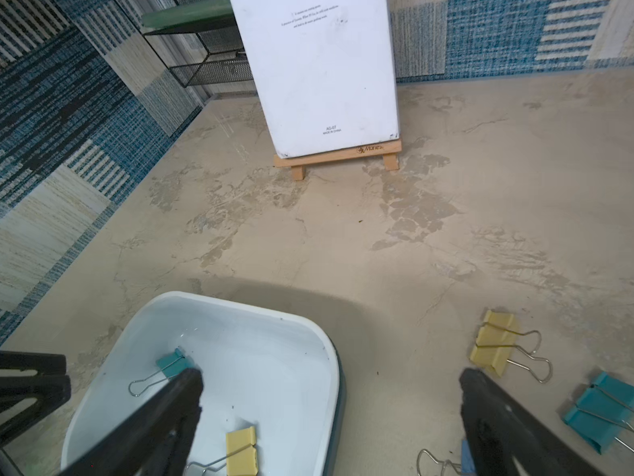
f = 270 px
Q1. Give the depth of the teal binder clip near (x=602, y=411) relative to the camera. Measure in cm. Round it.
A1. 21

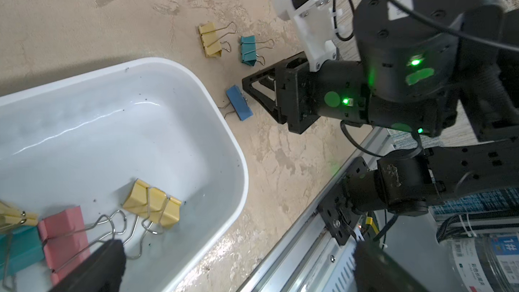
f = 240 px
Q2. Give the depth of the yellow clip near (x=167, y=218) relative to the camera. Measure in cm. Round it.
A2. 23

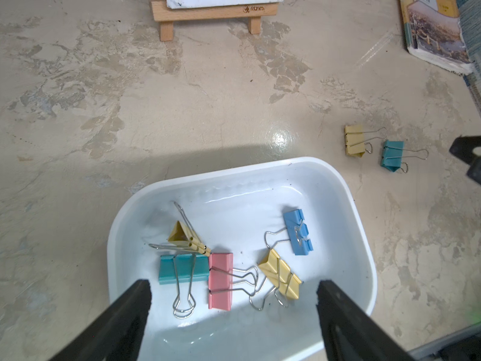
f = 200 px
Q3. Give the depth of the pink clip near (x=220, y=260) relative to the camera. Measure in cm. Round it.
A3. 22

